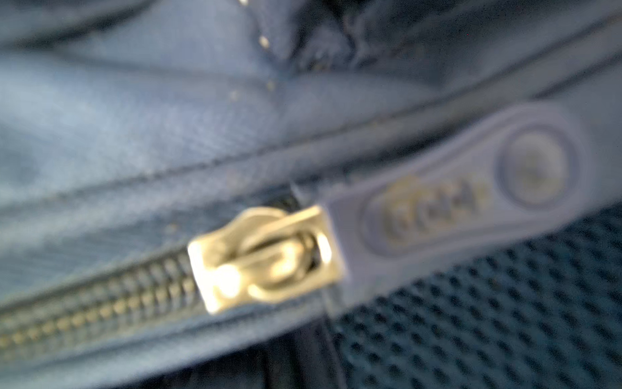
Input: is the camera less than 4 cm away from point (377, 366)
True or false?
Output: False.
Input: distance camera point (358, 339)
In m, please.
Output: 0.064 m.
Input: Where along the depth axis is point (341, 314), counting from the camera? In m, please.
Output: 0.064 m.
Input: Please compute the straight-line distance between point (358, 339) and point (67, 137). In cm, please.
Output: 8.4 cm.
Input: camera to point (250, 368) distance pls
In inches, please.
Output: 2.6 in.
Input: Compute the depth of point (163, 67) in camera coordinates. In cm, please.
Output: 5.2 cm.
